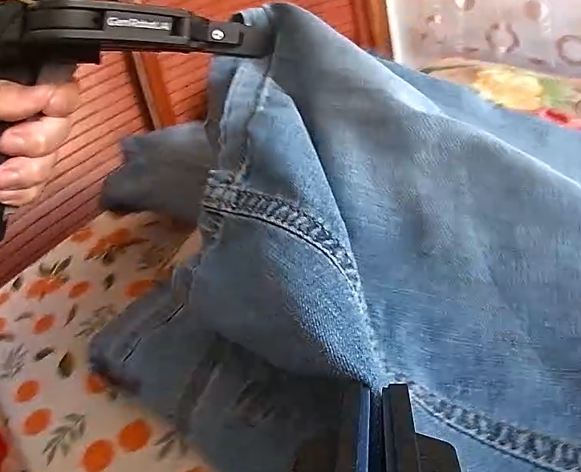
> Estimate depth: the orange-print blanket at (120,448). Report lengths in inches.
8.9
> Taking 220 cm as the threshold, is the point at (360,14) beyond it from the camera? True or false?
False.
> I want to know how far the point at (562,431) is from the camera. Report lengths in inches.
5.5
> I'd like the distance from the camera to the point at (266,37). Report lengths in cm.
26.2
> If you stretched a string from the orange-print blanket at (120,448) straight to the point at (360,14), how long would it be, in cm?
132.5
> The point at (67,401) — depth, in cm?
26.2
